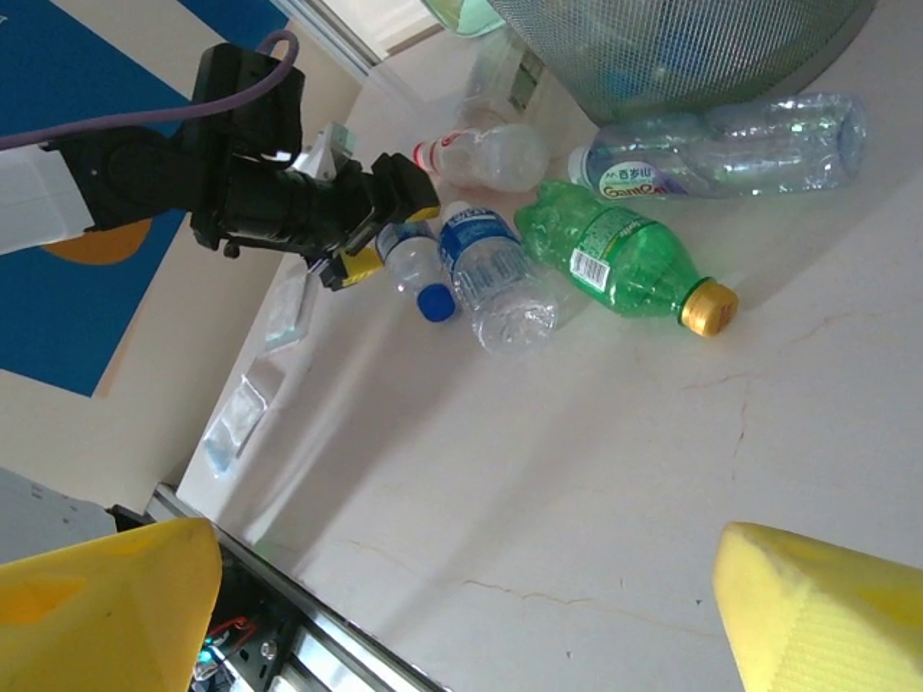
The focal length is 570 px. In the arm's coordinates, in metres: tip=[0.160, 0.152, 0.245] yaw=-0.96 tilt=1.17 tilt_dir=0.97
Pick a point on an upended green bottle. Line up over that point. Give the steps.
Upended green bottle: at (623, 258)
Going straight down, the gripper lands at: (807, 647)
Gap right in the image ~ -0.028 m
Gap up in the image ~ 0.204 m
Image right, in the arm's axes = (cos(yaw), sin(yaw)) = (cos(-0.96), sin(-0.96)) = (0.574, -0.819)
Image up, in the arm's axes = (-sin(yaw), cos(yaw)) = (0.819, 0.574)
Move = gap right * image right + gap up * image up = -0.028 * (0.574, -0.819) + 0.204 * (0.819, 0.574) = (0.151, 0.140) m
New position = tip + move = (0.160, 0.152) + (0.151, 0.140) = (0.311, 0.292) m
Distance to move = sqrt(0.151**2 + 0.140**2) = 0.206 m
Already lined up (within 0.02 m)? 0.206 >= 0.02, so no
